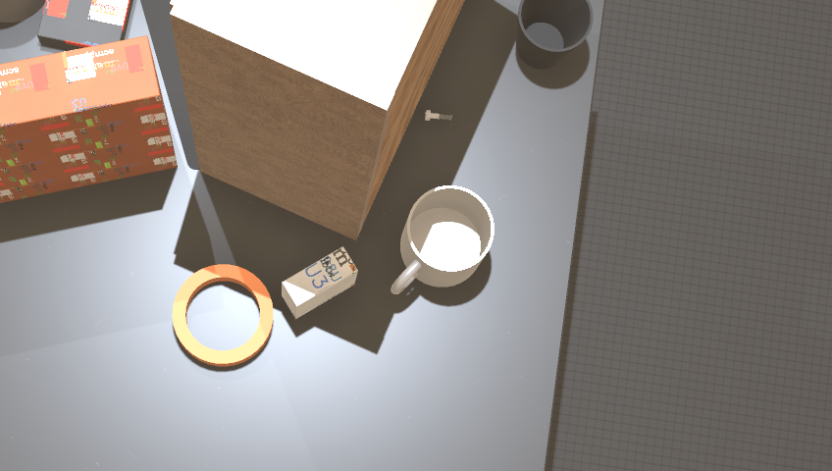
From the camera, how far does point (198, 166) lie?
182.8 cm

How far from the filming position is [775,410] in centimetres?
266.8

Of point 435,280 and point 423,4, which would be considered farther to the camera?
point 435,280

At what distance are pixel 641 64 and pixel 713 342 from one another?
1.494ft

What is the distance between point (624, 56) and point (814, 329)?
1.708ft

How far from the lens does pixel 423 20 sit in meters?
1.326

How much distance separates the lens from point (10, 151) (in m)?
1.620

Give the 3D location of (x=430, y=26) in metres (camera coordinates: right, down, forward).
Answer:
(0.013, -0.192, 1.594)

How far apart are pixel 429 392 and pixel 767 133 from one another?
114.1cm

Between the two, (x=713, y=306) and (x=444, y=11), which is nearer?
(x=444, y=11)

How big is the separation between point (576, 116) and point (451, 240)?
0.194 metres

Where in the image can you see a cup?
[551,29]

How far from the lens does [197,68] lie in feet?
4.687

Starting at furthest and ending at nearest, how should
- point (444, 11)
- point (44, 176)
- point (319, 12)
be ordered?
point (44, 176) → point (444, 11) → point (319, 12)

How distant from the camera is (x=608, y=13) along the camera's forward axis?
109.02 inches

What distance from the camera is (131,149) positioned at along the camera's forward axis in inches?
67.45

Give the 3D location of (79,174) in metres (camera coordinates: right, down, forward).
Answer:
(-0.340, -0.062, 1.761)

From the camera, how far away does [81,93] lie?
5.071ft
